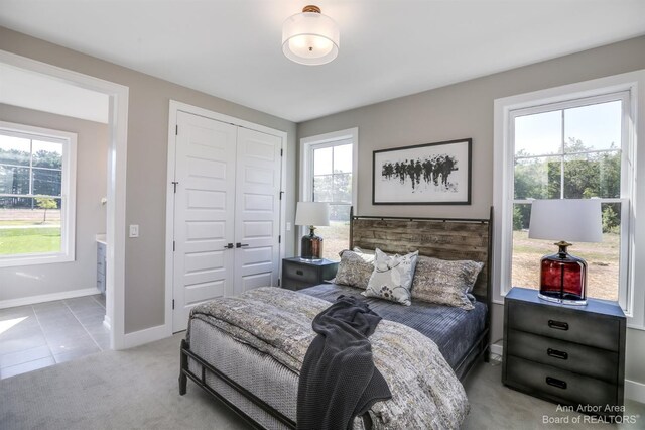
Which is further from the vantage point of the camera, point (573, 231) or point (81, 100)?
point (81, 100)

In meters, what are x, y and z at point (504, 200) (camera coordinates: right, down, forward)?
(1.67, -0.13, 2.78)

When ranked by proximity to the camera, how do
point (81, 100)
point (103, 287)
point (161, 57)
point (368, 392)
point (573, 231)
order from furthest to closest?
point (103, 287) > point (81, 100) > point (161, 57) > point (573, 231) > point (368, 392)

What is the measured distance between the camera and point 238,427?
188 cm

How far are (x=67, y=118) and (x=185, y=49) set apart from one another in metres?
3.24

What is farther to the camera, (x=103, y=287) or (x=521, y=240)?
(x=103, y=287)

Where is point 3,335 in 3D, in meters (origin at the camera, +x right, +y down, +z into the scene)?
(-3.26, 1.23, 3.11)

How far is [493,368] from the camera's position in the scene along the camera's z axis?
2588 millimetres

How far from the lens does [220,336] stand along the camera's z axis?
6.30 feet

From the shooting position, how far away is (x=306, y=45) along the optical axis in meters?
1.88

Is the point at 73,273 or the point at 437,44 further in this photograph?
the point at 73,273

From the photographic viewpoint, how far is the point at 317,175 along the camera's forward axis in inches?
174

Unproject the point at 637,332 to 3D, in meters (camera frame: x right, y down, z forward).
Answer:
(2.29, 0.85, 2.21)

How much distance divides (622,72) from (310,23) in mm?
2378

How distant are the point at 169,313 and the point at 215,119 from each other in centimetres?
220

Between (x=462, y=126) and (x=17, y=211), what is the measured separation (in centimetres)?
579

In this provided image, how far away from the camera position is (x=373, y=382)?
1.27 meters

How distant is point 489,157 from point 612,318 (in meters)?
1.53

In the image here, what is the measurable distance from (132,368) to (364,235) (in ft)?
8.35

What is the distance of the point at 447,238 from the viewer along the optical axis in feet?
9.71

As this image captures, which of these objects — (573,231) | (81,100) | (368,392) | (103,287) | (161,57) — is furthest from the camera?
(103,287)

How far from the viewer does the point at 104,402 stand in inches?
82.4

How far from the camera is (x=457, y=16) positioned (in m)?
2.03
